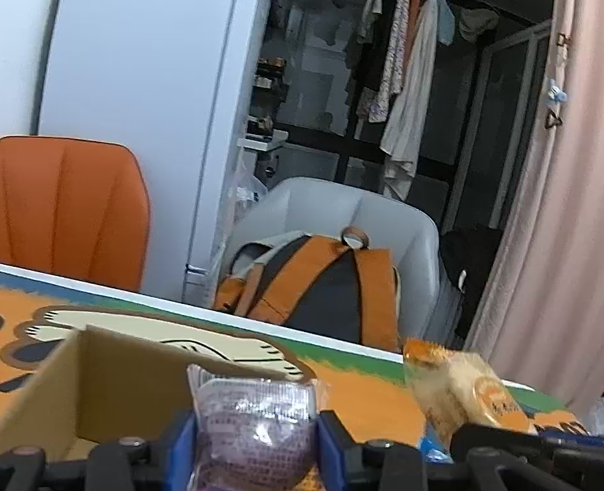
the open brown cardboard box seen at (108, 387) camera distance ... 313mm
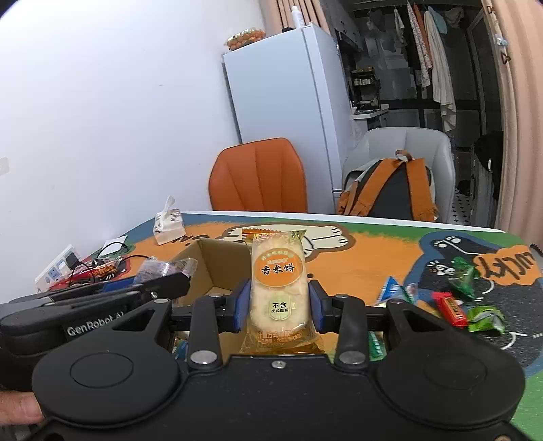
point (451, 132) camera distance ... 2071mm
